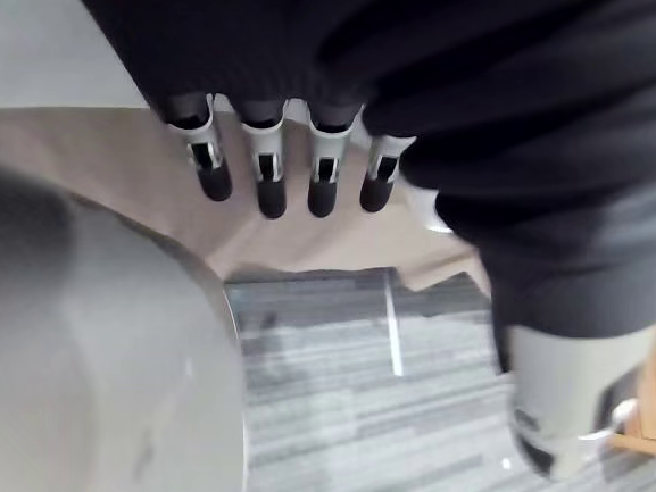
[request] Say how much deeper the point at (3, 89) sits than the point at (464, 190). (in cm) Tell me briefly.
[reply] The point at (3, 89) sits 5.9cm further back.
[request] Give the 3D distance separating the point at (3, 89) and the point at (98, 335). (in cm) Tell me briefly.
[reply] approx 11.5cm
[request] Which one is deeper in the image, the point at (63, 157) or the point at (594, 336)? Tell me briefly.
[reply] Looks like the point at (63, 157).
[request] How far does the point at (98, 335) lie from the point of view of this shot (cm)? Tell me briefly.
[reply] 6.8cm or so.
